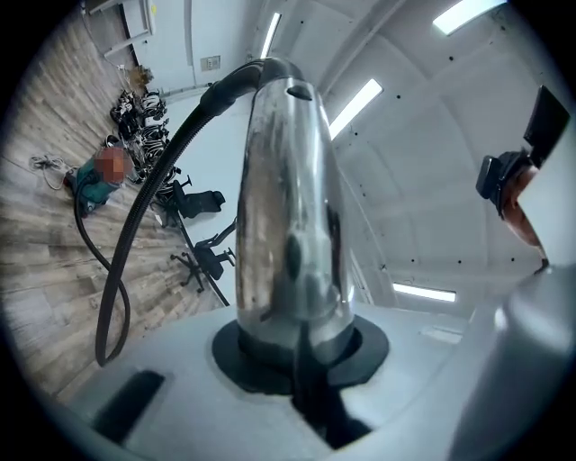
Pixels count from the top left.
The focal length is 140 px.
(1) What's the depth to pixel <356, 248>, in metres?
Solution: 3.302 m.
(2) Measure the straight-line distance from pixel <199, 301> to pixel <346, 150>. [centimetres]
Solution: 383.6 cm.
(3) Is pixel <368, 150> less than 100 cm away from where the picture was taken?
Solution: No.
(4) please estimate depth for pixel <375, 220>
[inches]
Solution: 118.7 in.
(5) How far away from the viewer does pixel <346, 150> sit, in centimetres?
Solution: 263.2 cm.
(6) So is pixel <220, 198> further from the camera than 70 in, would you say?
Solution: Yes.
